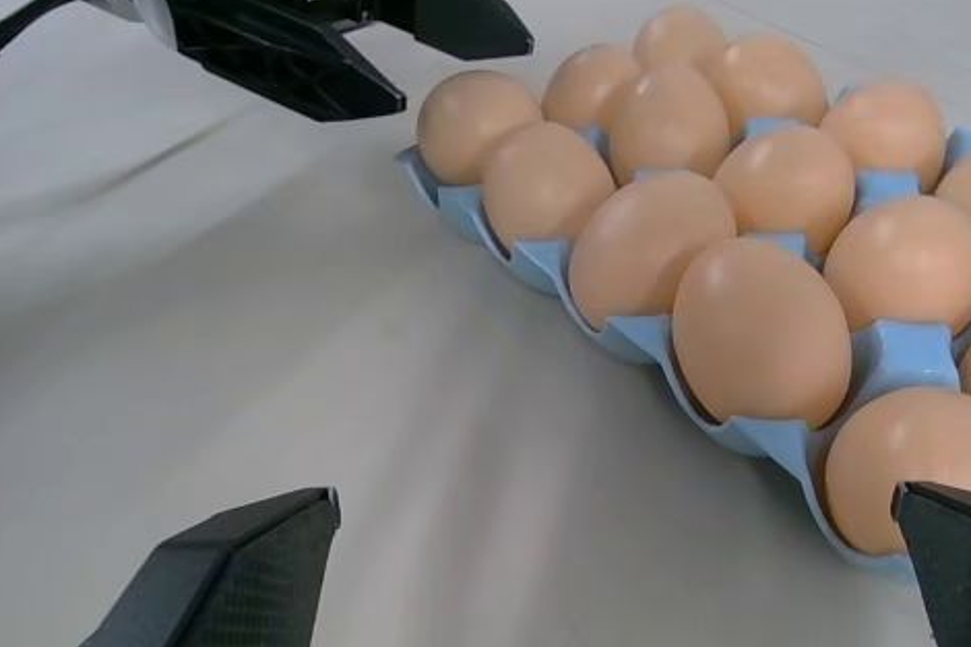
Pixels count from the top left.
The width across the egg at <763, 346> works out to 4.1 cm.
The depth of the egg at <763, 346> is 18.8 cm.
